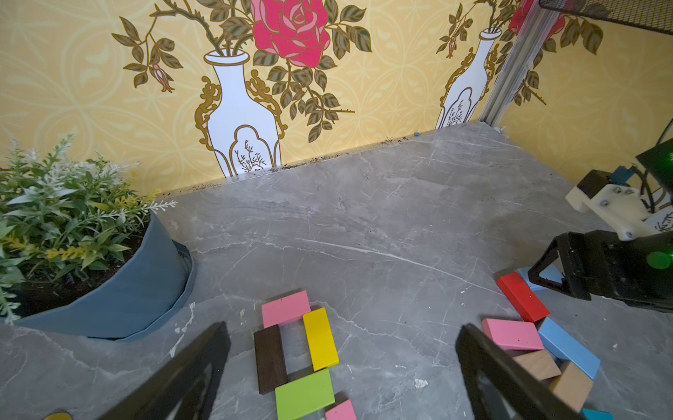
Along its longest axis, the pink block measures 0.060 m.
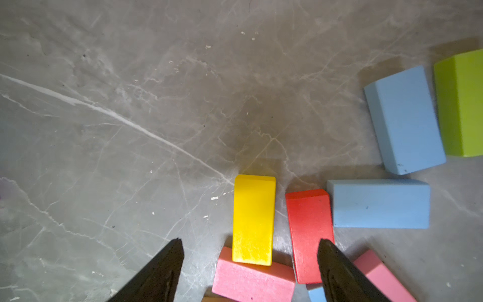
Along its longest axis, the yellow block located at (253, 219) measures 0.065 m.
